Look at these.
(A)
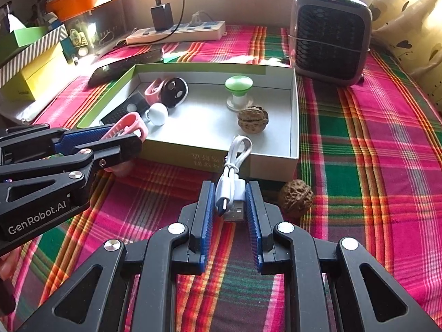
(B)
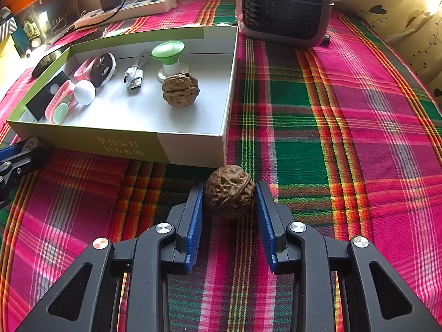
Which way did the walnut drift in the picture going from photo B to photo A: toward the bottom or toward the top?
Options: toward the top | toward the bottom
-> toward the top
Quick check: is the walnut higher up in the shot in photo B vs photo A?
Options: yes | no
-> no
